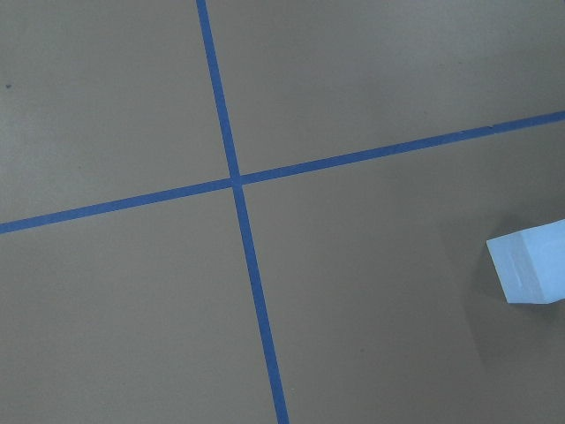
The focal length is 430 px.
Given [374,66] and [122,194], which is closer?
[122,194]

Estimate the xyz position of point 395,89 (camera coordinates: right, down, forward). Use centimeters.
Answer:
(7.8, -12.7, 44.8)

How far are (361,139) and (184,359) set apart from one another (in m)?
0.267

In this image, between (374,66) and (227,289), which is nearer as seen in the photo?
(227,289)

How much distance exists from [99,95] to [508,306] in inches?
17.84

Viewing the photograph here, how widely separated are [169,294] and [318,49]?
28.8 centimetres

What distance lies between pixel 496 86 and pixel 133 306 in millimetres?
422

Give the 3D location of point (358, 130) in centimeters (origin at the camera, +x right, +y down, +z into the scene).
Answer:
(3.8, -8.3, 43.7)

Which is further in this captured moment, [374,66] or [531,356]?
[374,66]

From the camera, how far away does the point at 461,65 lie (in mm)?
456

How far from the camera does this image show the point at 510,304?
0.403 metres

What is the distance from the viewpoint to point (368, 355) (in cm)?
39.1

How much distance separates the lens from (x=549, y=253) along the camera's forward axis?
354mm

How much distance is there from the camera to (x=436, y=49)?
0.460m

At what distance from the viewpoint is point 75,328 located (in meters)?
0.390

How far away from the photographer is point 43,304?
39.3 centimetres

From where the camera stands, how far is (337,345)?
0.392m

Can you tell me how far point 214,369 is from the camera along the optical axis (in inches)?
15.16

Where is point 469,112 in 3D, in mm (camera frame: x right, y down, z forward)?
(153, -103, 445)

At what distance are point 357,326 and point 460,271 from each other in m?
0.110

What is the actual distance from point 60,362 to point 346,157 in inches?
12.73
